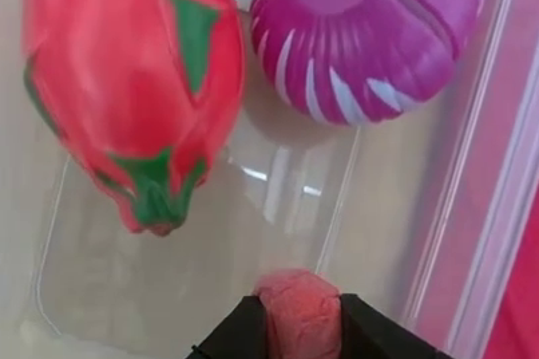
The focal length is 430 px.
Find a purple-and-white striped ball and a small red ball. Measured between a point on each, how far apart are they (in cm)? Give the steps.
Purple-and-white striped ball: at (364, 50), depth ≈ 9.0 cm
Small red ball: at (298, 330), depth ≈ 9.4 cm
Difference across the image ≈ 6.1 cm
Depth difference = 9.4 − 9.0 = 0.4 cm
Distance = √(difference across the image² + depth difference²) = √(6.1² + 0.4²) = 6.1 cm
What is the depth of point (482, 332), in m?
0.145
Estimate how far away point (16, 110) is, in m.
0.120
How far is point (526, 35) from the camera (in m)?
0.139
